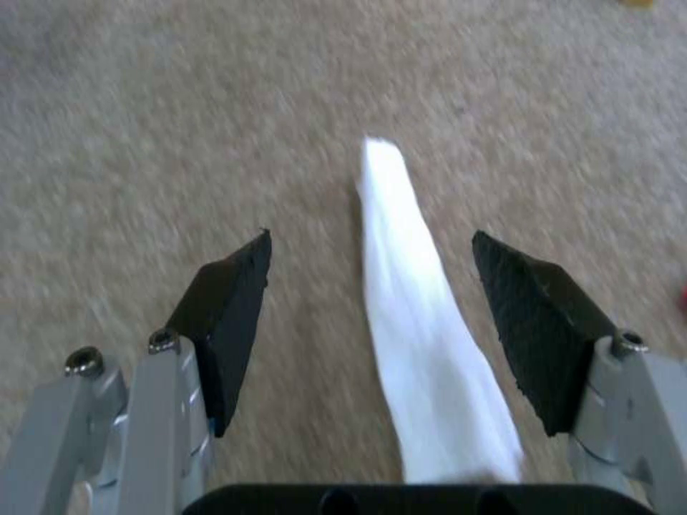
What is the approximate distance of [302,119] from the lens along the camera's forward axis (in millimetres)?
203

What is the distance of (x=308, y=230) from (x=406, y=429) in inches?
3.16

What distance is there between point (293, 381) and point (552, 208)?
14.8 centimetres

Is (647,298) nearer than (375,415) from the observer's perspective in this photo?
No

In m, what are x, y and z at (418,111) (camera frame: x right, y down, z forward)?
(0.046, -0.067, 0.214)

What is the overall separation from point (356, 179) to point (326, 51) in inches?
3.51

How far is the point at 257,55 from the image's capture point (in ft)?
0.743

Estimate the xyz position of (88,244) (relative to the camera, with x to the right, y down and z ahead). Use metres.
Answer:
(-0.117, -0.004, 0.157)

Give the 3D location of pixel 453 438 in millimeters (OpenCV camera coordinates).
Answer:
(41, 52, 132)

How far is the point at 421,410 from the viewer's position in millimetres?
137

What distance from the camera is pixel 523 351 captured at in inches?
3.94

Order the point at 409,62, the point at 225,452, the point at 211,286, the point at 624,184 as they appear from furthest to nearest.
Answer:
1. the point at 409,62
2. the point at 624,184
3. the point at 225,452
4. the point at 211,286

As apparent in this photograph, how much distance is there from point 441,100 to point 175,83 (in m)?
0.164

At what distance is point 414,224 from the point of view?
0.168m

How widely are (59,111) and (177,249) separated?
10.8cm

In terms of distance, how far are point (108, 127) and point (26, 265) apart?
0.069 meters

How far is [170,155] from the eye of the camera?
184 mm

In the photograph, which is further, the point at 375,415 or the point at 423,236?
the point at 423,236

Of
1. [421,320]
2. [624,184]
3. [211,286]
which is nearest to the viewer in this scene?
[211,286]

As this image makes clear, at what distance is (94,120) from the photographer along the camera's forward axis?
19.2 cm

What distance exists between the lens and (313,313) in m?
0.148

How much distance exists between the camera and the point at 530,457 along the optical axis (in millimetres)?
133

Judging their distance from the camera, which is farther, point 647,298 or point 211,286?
point 647,298
